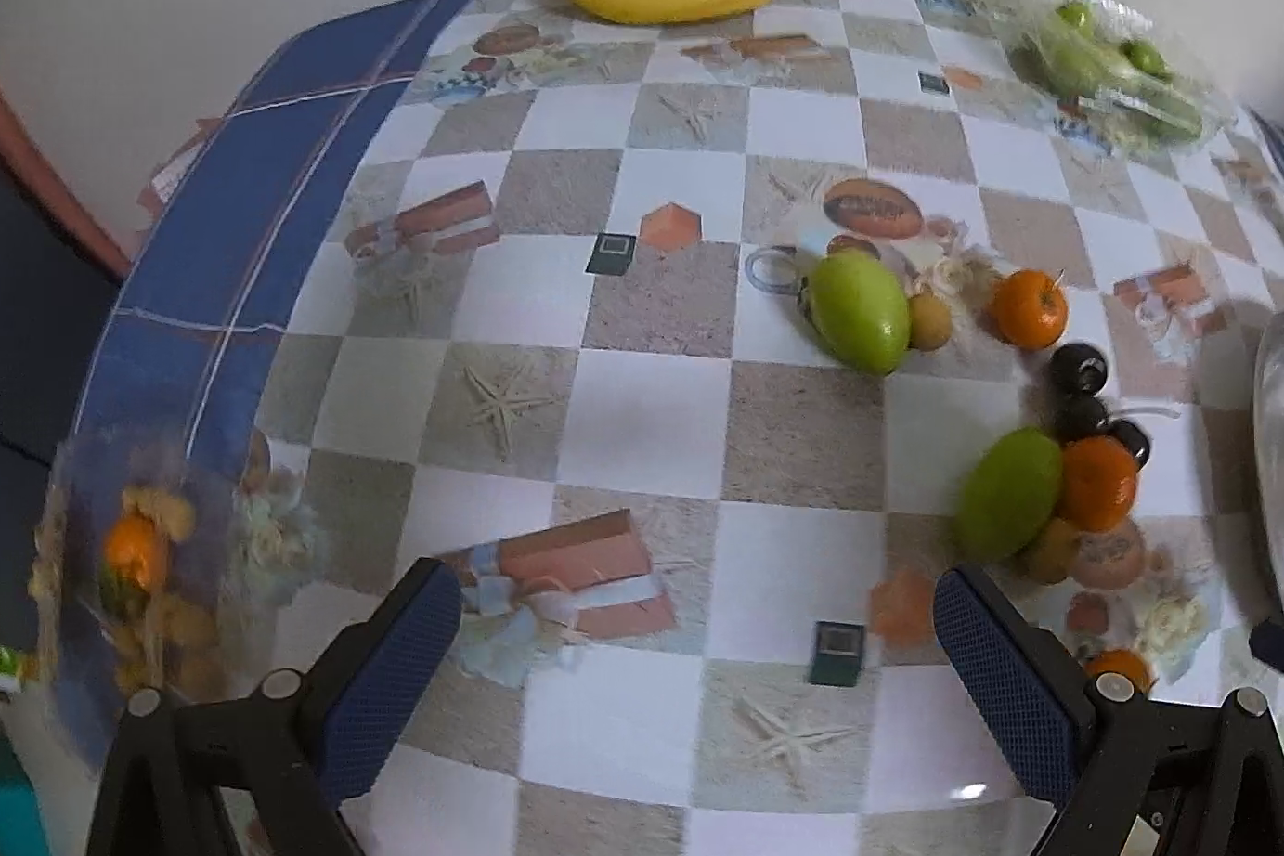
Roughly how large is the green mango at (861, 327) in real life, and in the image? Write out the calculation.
True size ≈ 5.0 cm
Edges: (850, 250), (868, 372)
Apparent size = √((868 − 850)² + (372 − 250)²) = 123 px
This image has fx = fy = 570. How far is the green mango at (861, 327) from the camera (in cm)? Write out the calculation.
Depth = focal length × true size / apparent size = 570 × 5.0 / 123 = 23.2 cm
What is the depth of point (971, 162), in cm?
28.3
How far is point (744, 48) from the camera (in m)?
0.329
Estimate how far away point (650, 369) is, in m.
0.242
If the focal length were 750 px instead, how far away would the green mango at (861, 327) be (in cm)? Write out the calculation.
Depth = focal length × true size / apparent size = 750 × 5.0 / 123 = 30.5 cm
